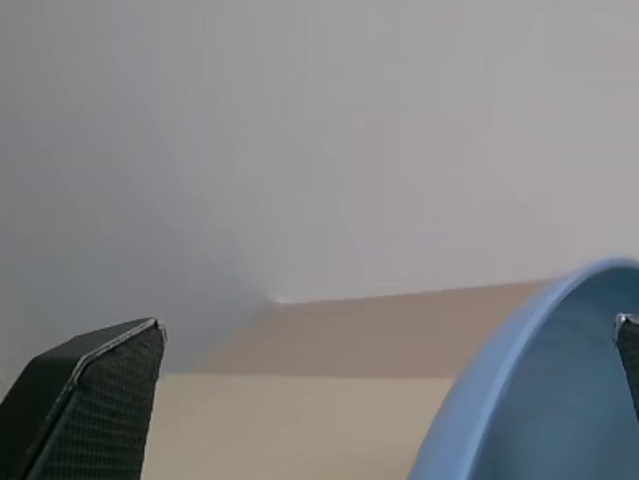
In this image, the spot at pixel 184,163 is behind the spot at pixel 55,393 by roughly 0.793 m.
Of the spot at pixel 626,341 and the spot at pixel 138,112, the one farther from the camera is the spot at pixel 138,112.
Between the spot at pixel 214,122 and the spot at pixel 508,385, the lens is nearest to the spot at pixel 508,385.
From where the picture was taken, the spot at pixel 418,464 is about 0.094 m away.
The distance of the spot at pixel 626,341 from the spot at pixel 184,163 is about 0.804 m.
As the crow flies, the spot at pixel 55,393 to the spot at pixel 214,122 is 0.770 m.
